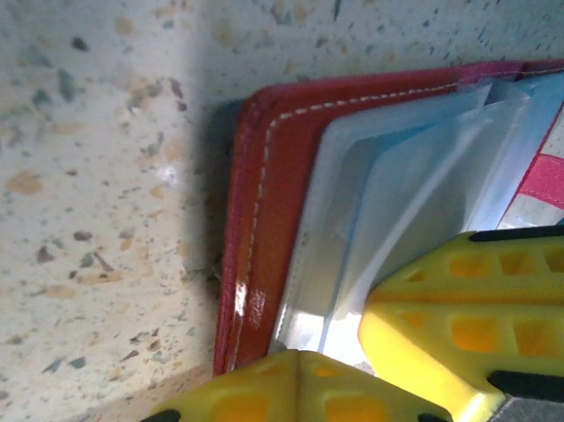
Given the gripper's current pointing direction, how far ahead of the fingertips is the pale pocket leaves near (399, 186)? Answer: Approx. 11 mm
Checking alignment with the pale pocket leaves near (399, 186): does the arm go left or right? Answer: Right
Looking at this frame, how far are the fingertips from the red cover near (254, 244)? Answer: Approx. 45 mm
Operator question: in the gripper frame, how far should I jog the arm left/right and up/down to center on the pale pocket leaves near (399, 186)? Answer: 22 mm to the right and 44 mm up
